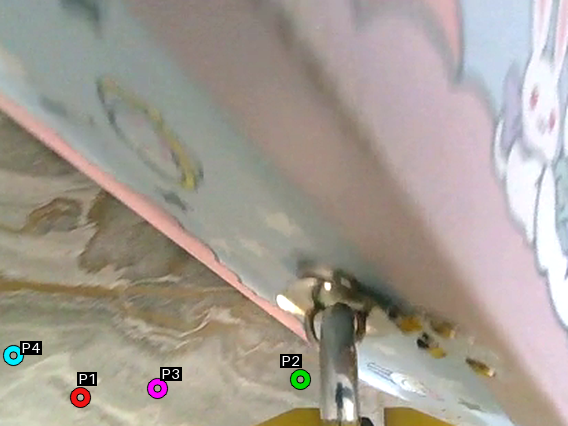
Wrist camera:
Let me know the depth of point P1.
11.2 centimetres.

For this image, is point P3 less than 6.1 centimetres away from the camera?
No.

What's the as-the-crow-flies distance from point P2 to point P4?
7.8 centimetres.

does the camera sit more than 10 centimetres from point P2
Yes.

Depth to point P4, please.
10.2 centimetres.

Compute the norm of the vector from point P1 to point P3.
1.7 centimetres.

